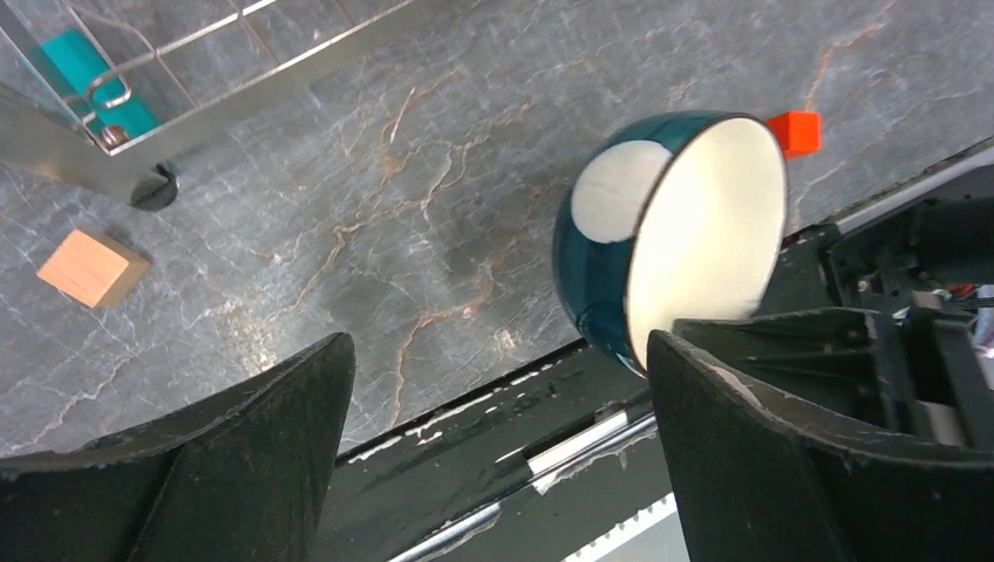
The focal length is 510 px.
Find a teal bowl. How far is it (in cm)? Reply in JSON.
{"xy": [692, 258], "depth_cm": 23.9}
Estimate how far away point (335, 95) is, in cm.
26.9
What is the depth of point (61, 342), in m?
0.23
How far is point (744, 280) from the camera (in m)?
0.24
